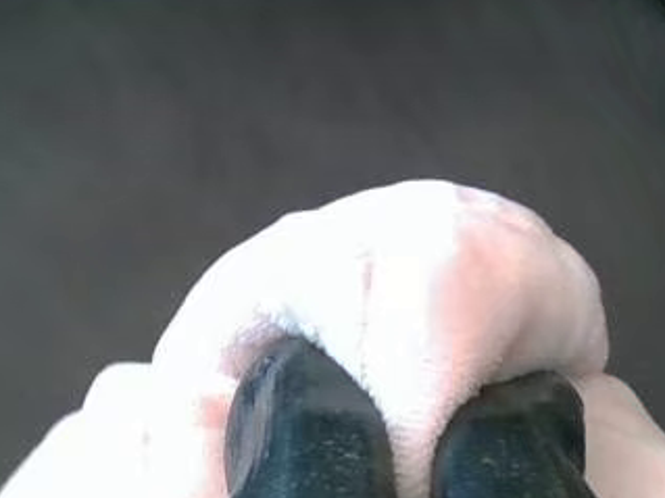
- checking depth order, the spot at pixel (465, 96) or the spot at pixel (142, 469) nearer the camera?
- the spot at pixel (142, 469)
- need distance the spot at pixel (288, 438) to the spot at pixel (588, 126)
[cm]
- about 33.2 centimeters
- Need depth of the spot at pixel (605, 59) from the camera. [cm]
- about 40.8 centimeters
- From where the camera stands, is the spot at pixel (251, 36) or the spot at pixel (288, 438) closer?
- the spot at pixel (288, 438)
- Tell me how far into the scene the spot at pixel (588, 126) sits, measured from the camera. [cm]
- about 37.2 centimeters
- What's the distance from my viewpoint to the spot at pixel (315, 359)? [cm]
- about 8.3 centimeters
